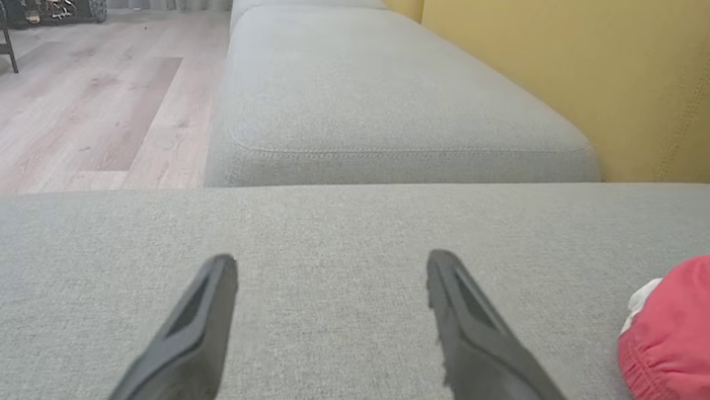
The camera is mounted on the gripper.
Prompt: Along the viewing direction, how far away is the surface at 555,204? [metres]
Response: The camera is 0.45 metres from the surface at 555,204.

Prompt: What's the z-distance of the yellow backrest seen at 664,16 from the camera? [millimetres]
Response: The depth is 674 millimetres.

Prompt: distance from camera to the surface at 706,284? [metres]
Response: Approximately 0.25 metres.

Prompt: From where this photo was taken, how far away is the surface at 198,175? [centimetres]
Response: I'd estimate 127 centimetres.

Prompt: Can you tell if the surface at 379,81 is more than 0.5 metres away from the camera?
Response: yes

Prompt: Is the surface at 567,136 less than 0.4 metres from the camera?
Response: no

